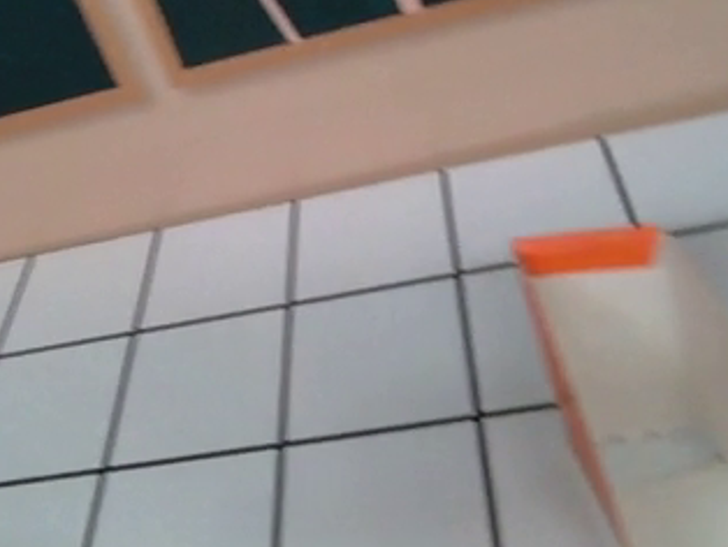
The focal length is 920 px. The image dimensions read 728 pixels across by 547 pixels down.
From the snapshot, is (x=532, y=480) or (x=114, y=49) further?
(x=114, y=49)

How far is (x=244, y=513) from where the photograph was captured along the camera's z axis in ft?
1.47

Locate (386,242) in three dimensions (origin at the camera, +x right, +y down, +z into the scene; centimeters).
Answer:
(1.3, -2.0, 56.4)

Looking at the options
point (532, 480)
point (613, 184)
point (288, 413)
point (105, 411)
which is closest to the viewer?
point (532, 480)

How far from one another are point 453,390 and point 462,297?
0.06 m

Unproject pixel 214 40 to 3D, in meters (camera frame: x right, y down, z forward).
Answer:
(-0.090, -0.141, 0.540)

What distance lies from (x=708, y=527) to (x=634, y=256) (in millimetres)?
128

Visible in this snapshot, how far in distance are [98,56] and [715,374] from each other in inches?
15.07

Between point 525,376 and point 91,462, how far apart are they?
9.22 inches

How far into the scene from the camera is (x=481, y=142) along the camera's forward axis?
23.42 inches

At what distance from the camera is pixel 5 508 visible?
0.48 metres

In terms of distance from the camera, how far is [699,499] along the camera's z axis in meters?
0.40

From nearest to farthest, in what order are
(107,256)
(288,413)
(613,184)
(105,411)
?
1. (288,413)
2. (105,411)
3. (613,184)
4. (107,256)

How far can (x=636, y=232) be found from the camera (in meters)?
0.33

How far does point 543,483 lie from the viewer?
42.4 centimetres

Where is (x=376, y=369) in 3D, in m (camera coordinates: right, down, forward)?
(0.006, 0.050, 0.494)

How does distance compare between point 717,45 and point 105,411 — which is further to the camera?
point 717,45

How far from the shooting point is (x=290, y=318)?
53.7 cm

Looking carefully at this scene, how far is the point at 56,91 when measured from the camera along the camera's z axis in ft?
1.84

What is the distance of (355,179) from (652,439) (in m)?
0.27

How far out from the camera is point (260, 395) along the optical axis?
499 millimetres

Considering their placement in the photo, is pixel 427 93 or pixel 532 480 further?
pixel 427 93

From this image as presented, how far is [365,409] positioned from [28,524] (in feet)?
0.61
